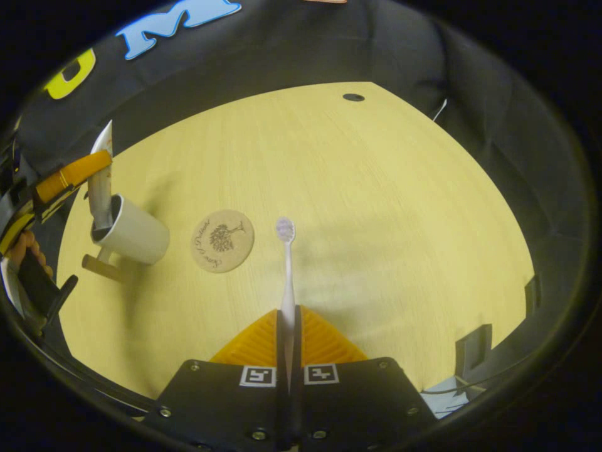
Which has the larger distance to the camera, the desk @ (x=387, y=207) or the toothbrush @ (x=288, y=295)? The more distant is the desk.
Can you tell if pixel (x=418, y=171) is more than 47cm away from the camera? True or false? false
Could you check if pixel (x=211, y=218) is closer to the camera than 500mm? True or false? true
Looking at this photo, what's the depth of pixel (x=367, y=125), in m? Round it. About 0.35m.
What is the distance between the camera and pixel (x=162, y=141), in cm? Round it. About 43cm from the camera.
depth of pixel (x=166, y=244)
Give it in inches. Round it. 10in or so.
